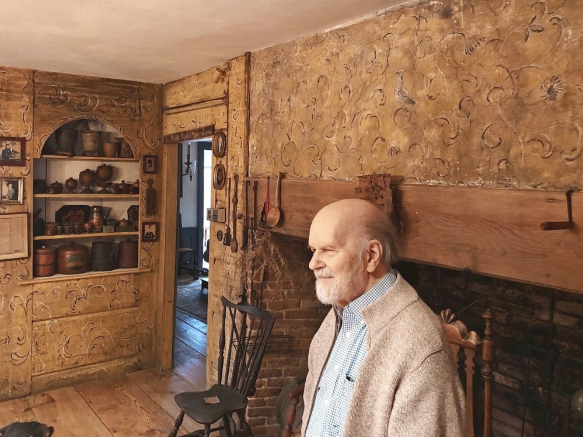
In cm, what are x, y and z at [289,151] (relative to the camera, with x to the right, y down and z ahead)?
(-1, -37, 273)

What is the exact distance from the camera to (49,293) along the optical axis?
385 centimetres

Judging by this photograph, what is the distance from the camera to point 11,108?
142 inches

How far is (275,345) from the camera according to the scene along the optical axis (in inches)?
123

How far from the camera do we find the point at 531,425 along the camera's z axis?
7.97ft

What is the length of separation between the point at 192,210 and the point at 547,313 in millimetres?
6346

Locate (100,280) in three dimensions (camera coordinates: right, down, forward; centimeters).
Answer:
(-156, 51, 408)

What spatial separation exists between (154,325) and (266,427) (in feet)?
5.30

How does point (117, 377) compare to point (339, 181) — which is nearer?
point (339, 181)

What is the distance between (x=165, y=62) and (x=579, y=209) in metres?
2.76

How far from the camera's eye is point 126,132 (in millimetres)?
4104

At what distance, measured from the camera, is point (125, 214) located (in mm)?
4428

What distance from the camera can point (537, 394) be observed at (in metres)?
2.42

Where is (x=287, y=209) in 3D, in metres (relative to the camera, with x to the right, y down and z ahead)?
(-0.02, -0.05, 2.66)

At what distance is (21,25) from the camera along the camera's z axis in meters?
2.56

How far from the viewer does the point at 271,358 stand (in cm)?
313

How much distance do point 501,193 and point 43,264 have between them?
135 inches

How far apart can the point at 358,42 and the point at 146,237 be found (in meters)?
2.66

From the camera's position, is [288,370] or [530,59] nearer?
[530,59]

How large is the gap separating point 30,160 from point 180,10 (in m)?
2.08

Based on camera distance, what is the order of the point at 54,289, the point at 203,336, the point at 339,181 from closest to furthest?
the point at 339,181 < the point at 54,289 < the point at 203,336

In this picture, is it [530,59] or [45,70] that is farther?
[45,70]

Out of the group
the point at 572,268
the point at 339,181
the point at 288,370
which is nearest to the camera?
the point at 572,268
